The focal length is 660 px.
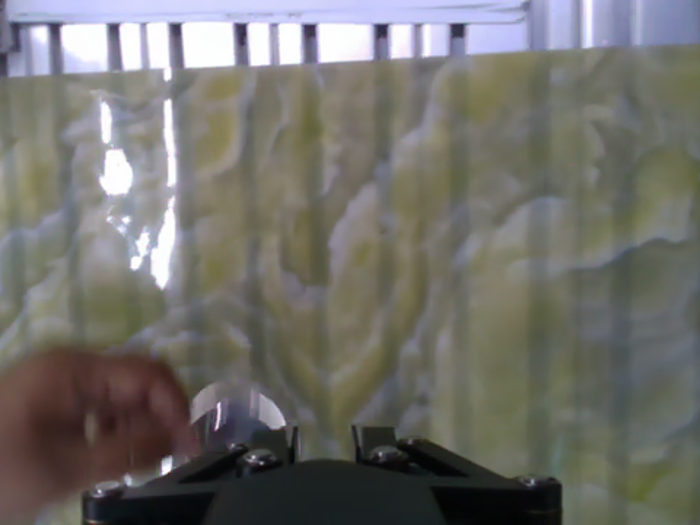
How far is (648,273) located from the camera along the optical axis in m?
0.335

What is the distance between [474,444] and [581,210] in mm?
139

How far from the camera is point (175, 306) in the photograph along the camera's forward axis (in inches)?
15.71

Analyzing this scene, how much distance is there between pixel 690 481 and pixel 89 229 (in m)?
0.365

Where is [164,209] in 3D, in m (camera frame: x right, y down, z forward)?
(-0.111, -0.032, 0.392)

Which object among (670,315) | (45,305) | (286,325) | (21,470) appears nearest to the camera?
(21,470)

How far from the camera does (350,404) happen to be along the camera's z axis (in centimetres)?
38.2

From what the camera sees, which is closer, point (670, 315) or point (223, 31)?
point (670, 315)

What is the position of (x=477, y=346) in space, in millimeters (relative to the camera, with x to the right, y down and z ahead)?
(69, 45, 360)

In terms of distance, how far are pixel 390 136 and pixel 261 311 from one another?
0.412ft

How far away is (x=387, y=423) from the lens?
378mm

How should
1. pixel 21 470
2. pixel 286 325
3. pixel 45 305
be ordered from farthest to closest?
pixel 45 305 > pixel 286 325 > pixel 21 470

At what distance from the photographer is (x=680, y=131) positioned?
1.061 ft

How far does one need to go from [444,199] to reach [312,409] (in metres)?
0.144

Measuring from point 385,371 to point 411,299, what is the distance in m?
0.044

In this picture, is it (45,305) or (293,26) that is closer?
(293,26)

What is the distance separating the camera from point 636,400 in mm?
344

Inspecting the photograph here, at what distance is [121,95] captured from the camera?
38.7 cm

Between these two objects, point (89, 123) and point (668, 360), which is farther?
point (89, 123)

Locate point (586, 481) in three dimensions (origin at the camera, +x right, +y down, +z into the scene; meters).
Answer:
(0.126, 0.116, 0.355)

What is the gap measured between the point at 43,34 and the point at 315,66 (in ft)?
0.567

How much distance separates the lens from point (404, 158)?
355mm

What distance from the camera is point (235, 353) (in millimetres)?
394
